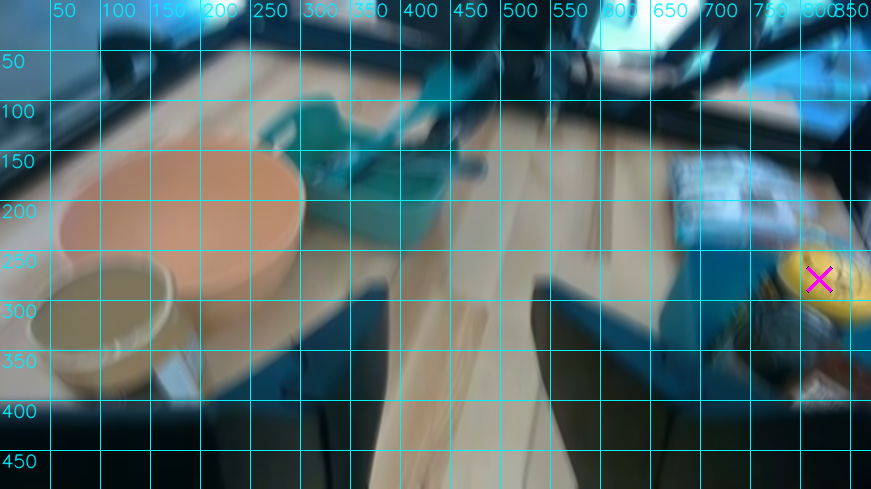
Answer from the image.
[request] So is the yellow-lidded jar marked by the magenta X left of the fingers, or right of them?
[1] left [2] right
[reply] [2] right
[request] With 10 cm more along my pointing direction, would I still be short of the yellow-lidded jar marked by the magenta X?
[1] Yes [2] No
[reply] [1] Yes
